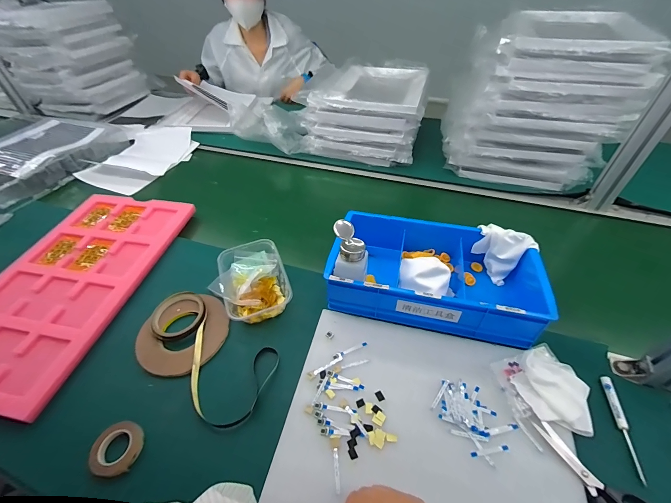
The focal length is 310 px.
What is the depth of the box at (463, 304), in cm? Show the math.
Endpoints: (327, 257), (557, 304)
Physical size: about 42.9 cm
Size in the image = sqrt((557 - 327)^2 + (304 - 257)^2) = 235 px
Distance from the camera = focal length * physical size / size in the image = 310 * 42.9 / 235 = 56.6 cm
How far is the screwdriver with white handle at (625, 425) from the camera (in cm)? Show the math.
Endpoints: (604, 376), (645, 486)
Physical size: about 15.9 cm
Size in the image = sqrt((645 - 604)^2 + (486 - 376)^2) = 117 px
Distance from the camera = focal length * physical size / size in the image = 310 * 15.9 / 117 = 42.1 cm
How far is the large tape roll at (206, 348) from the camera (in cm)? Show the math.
Endpoints: (151, 313), (256, 405)
Physical size: about 23.5 cm
Size in the image = sqrt((256 - 151)^2 + (405 - 313)^2) = 140 px
Distance from the camera = focal length * physical size / size in the image = 310 * 23.5 / 140 = 52.0 cm
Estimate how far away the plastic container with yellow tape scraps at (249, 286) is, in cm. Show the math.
Endpoints: (234, 246), (260, 322)
Physical size: about 15.4 cm
Size in the image = sqrt((260 - 234)^2 + (322 - 246)^2) = 80 px
Distance from the camera = focal length * physical size / size in the image = 310 * 15.4 / 80 = 59.7 cm
